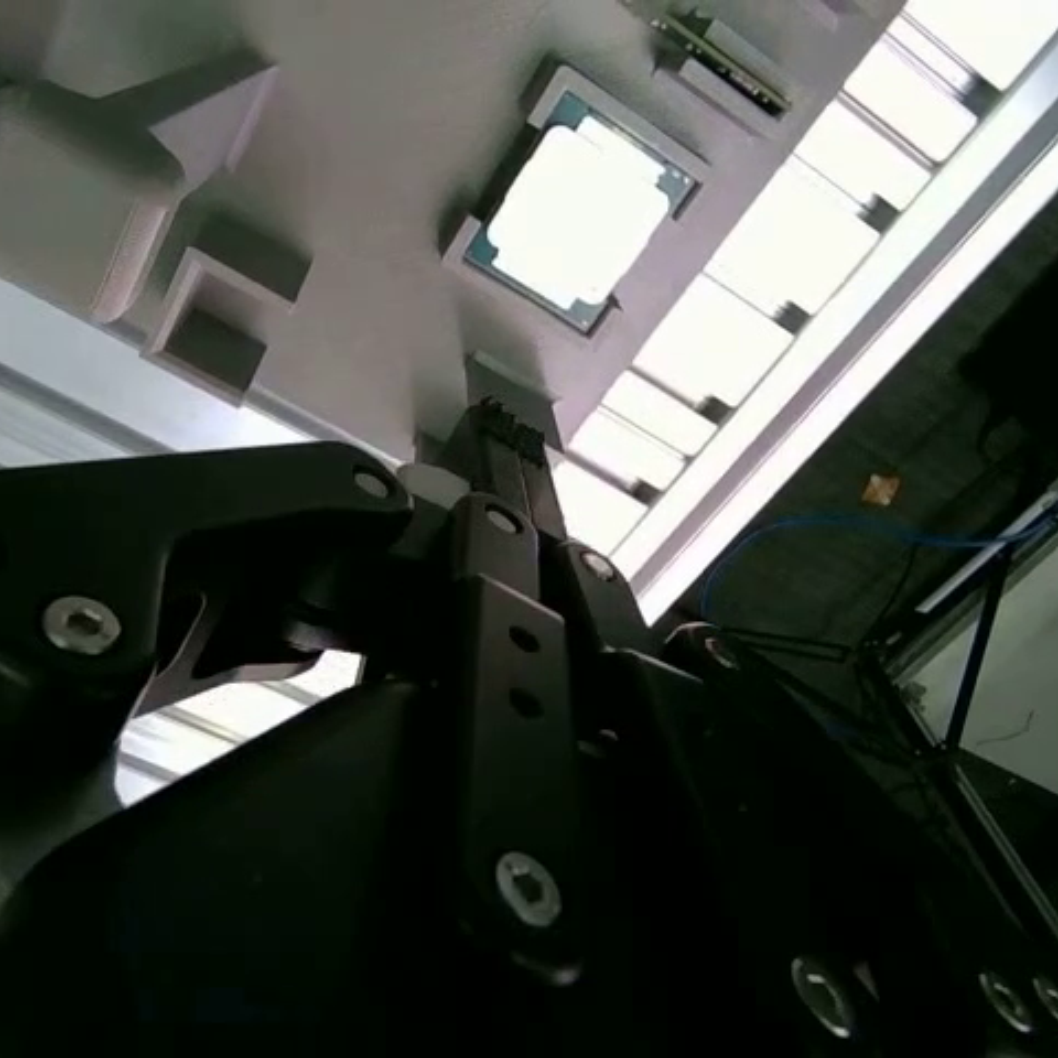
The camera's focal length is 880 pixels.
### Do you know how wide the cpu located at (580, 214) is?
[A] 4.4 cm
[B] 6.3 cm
A

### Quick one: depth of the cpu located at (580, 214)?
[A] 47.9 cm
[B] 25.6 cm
B

